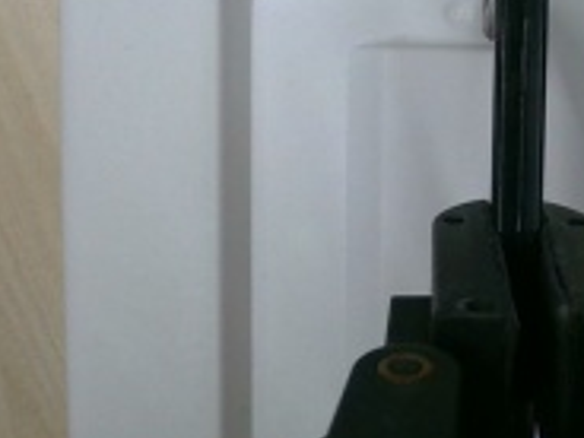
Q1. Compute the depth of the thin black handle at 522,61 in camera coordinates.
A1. about 8.9 cm

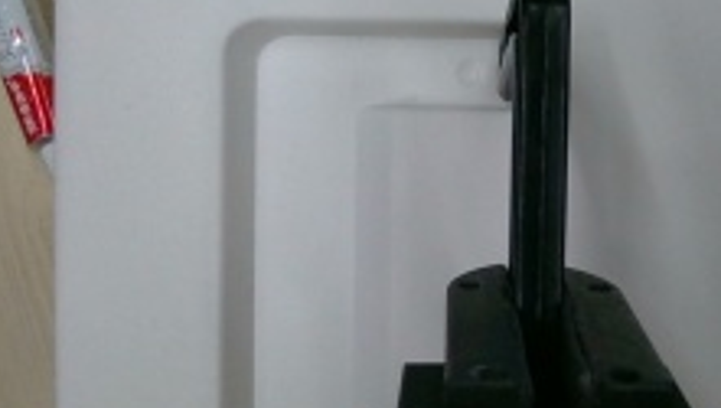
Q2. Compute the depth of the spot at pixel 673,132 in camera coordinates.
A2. about 15.5 cm

